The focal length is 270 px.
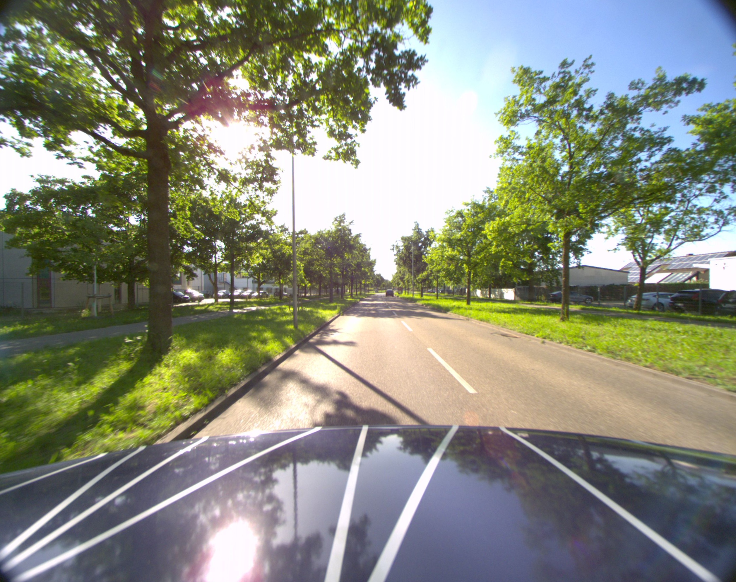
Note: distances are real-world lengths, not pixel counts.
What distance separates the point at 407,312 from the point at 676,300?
17394 millimetres

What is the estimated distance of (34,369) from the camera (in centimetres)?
500

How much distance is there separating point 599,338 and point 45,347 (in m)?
15.6

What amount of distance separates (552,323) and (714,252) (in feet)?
176

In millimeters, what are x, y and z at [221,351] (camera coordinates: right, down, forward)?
(-3708, 1524, 6708)

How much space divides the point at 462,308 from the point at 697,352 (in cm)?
1309

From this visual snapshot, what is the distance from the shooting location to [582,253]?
23.7 metres

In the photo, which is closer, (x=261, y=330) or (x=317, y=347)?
(x=317, y=347)

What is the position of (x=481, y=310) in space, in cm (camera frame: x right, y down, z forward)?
(752, 130, 1778)

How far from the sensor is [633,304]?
819 inches

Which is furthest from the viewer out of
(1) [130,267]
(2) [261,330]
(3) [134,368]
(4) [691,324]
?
(1) [130,267]

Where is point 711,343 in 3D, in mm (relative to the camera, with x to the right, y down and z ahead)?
(9462, 1429, 7413)

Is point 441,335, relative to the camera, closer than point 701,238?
Yes

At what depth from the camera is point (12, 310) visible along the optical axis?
69.9ft

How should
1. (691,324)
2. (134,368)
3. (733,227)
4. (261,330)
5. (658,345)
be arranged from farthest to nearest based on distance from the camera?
(733,227) → (691,324) → (261,330) → (658,345) → (134,368)

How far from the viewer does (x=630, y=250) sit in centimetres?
829

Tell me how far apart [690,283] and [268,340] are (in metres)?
54.5

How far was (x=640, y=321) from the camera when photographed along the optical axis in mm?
11368

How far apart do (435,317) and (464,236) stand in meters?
7.30

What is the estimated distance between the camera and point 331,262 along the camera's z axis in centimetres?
2568

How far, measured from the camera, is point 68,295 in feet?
75.3

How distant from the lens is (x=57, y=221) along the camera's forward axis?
1712cm

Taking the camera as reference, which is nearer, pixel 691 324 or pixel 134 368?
pixel 134 368
